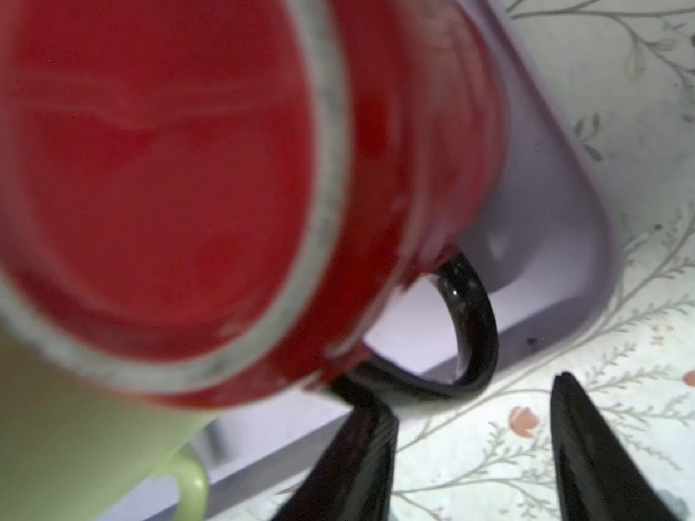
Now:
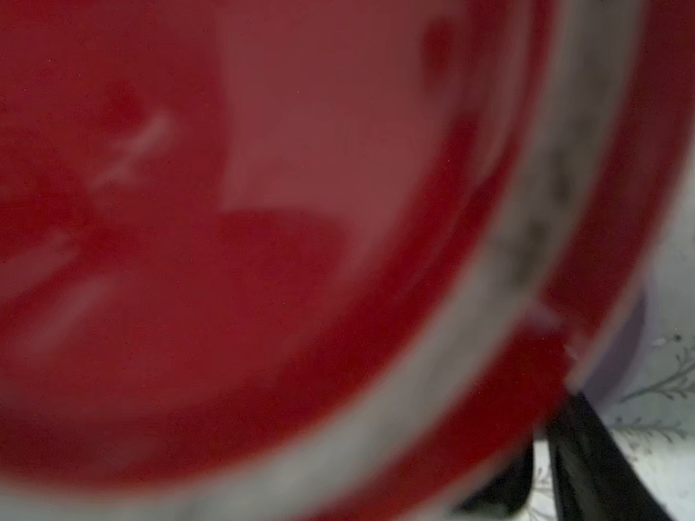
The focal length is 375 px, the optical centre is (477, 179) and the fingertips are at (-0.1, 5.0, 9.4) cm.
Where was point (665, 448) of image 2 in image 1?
[683, 320]
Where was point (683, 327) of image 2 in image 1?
[658, 216]
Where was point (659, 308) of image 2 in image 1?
[631, 210]
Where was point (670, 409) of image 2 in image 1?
[675, 287]
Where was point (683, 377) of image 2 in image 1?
[675, 257]
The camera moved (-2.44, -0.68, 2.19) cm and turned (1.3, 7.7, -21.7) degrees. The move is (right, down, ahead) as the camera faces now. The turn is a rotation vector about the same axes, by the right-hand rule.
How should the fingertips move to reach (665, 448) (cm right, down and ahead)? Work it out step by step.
Same point in image 1: (683, 320)
Lens distortion: small
Without the rotation = (683, 320) rotated by (-1.3, -7.7, 21.7) degrees = (561, 377)
Parallax in x = 561 - 665 = -104 px
Pixels from centre = 561 - 477 = 84 px
Depth = (focal length · move right - pixels from centre · move ahead) / parallax = (375 · (-2.44) - 84 · 2.19) / (-104) = (-915 - 183.96) / (-104) = -1098.96 / (-104) = 10.6 cm
Right of the camera ≈ 5.4 cm
Down from the camera ≈ 7.2 cm
From the fingertips = (right, down, depth) - fingertips = (5.4, 7.2, 10.6) - (-0.1, 5.0, 9.4) = (5.5, 2.2, 1.2) cm
Is that point where the fingertips would close? no
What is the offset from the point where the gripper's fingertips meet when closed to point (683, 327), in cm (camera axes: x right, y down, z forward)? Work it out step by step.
Same point in image 1: (658, 216)
Lens distortion: small
Without the rotation = (658, 216) rotated by (-1.3, -7.7, 21.7) degrees = (575, 275)
Parallax in x = 575 - 683 = -108 px
Pixels from centre = 575 - 477 = 98 px
Depth = (focal length · move right - pixels from centre · move ahead) / parallax = (375 · (-2.44) - 98 · 2.19) / (-108) = (-915 - 214.62) / (-108) = -1129.62 / (-108) = 10.5 cm
Right of the camera ≈ 5.8 cm
Down from the camera ≈ 3.9 cm
From the fingertips = (right, down, depth) - fingertips = (5.8, 3.9, 10.5) - (-0.1, 5.0, 9.4) = (5.9, -1.1, 1.1) cm
Is that point where the fingertips would close? no
